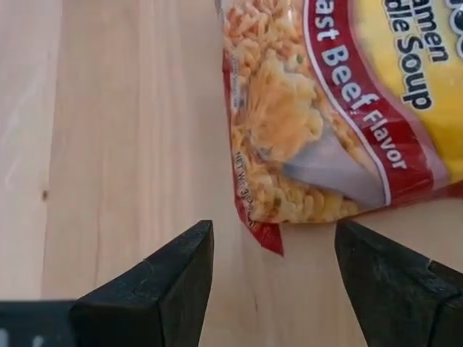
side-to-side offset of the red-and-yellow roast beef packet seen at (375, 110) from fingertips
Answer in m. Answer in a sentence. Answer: The off-center distance of the red-and-yellow roast beef packet seen at (375, 110) from the gripper centerline is 0.03 m to the right.
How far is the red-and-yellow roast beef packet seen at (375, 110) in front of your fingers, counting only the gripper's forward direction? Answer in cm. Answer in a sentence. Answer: In the pointing direction, the distance still to close between the jaws and the red-and-yellow roast beef packet seen at (375, 110) is 2 cm.
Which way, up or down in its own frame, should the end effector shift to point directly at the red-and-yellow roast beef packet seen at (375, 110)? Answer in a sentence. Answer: To aim directly at the red-and-yellow roast beef packet seen at (375, 110), the end effector must shift, in its own frame, up.
